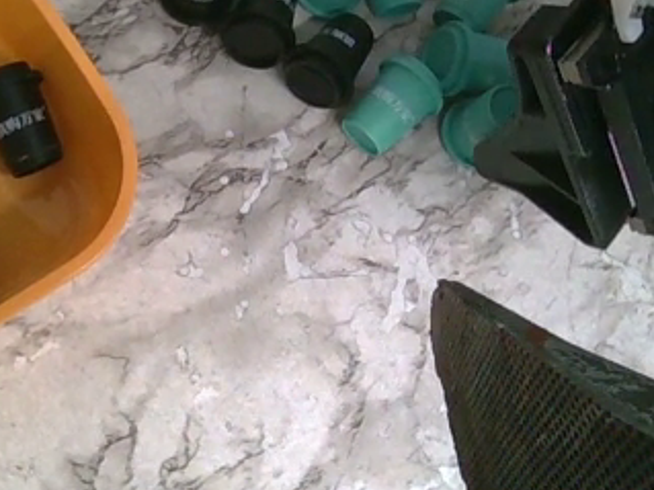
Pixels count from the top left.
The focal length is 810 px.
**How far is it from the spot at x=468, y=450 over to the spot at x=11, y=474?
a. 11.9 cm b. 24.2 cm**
b. 24.2 cm

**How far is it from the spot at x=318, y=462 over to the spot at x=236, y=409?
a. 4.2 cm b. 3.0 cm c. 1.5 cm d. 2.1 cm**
a. 4.2 cm

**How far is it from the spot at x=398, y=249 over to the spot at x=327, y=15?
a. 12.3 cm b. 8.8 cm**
a. 12.3 cm

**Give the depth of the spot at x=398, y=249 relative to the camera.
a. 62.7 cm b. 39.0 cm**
b. 39.0 cm

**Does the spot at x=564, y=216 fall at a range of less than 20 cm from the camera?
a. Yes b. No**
b. No

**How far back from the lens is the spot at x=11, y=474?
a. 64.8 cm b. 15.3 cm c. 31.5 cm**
c. 31.5 cm

